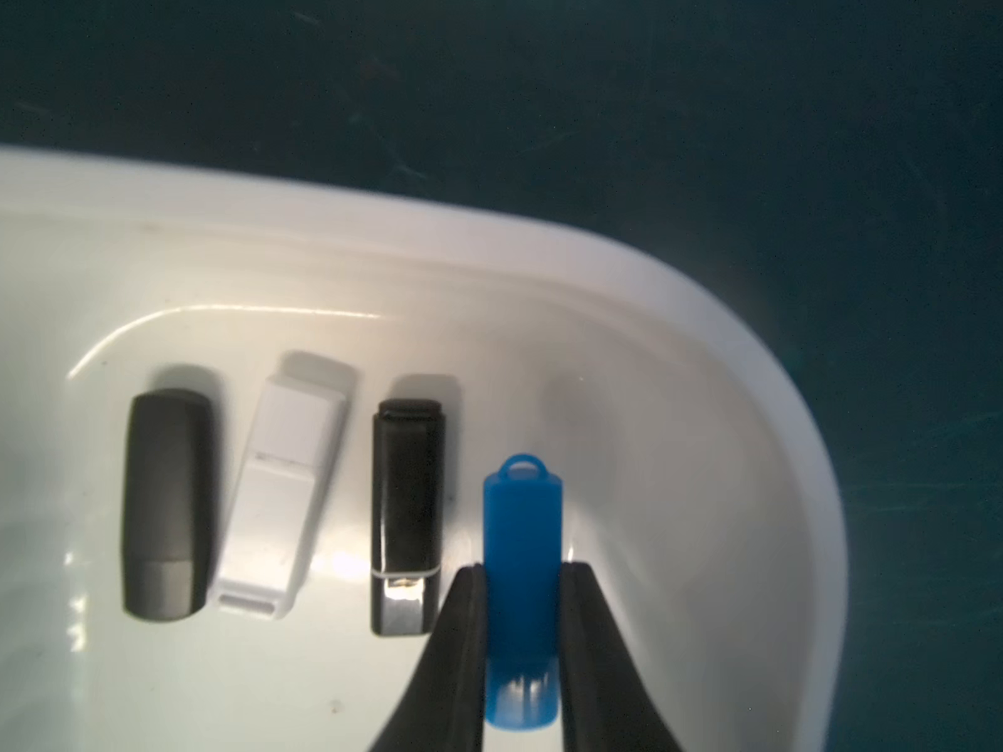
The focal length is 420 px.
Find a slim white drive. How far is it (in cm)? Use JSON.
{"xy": [299, 413], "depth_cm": 10.3}
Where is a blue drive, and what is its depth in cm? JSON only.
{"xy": [525, 492], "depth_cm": 8.6}
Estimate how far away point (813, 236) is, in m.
0.122
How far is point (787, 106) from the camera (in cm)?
11.6
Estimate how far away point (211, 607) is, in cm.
11.2
